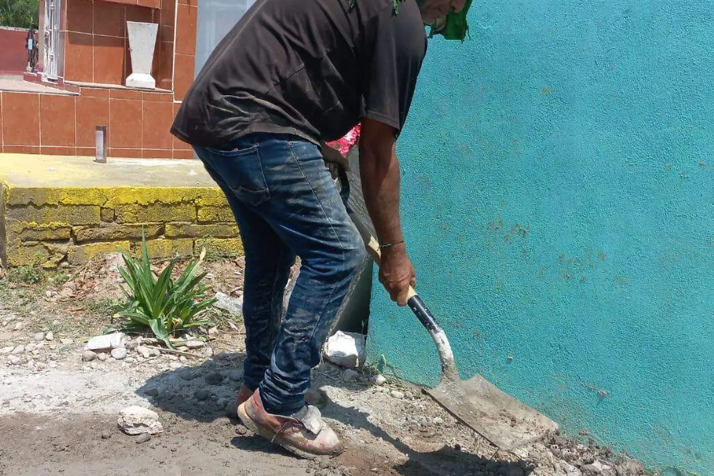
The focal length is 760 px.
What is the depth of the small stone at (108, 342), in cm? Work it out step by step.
Opposite edges: (85, 346), (126, 340)
True size ≈ 20.1 cm
Size in pixels = √((126 − 85)² + (346 − 340)²) = 41 px
Distance = focal length × true size ÷ size in pixels = 760 × 20.1 ÷ 41 = 372.6 cm
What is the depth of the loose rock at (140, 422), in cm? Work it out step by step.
Opposite edges: (116, 423), (160, 420)
True size ≈ 16.1 cm
Size in pixels = √((160 − 116)² + (423 − 420)²) = 44 px
Distance = focal length × true size ÷ size in pixels = 760 × 16.1 ÷ 44 = 278.1 cm
